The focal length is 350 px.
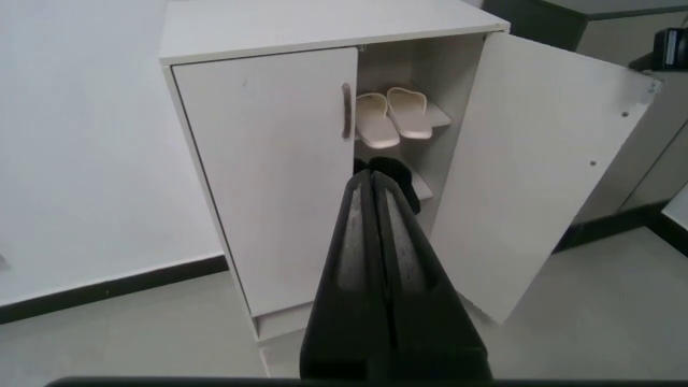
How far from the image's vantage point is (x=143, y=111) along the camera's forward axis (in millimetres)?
739

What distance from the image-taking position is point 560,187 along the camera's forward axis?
0.632m

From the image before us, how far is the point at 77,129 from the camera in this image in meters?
0.727

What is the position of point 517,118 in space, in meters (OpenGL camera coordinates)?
(0.320, 0.144, -0.631)

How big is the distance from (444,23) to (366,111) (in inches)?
8.98

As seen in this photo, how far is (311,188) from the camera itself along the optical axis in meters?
0.640

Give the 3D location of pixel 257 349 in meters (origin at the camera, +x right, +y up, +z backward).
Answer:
(-0.231, -0.418, -0.959)

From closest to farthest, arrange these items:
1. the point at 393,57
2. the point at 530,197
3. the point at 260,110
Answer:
the point at 260,110 → the point at 530,197 → the point at 393,57

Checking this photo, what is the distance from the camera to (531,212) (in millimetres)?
696

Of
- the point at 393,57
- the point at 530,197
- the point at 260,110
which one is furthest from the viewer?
the point at 393,57

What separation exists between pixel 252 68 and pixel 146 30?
0.339 metres

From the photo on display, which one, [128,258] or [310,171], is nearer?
[310,171]

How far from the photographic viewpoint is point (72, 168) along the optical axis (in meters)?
0.774

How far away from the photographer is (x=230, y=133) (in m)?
0.516

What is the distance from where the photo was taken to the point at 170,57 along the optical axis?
0.421 metres

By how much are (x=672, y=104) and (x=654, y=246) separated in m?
0.646

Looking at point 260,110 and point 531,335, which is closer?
point 260,110

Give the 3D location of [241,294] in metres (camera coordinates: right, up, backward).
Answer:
(-0.220, -0.211, -0.767)

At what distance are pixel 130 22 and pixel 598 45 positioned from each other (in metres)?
0.873

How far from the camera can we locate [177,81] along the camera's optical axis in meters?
0.443

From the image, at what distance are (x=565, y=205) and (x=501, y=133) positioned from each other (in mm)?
177

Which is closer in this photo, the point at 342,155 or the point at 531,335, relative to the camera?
the point at 342,155

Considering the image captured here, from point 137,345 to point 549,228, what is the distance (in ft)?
3.510
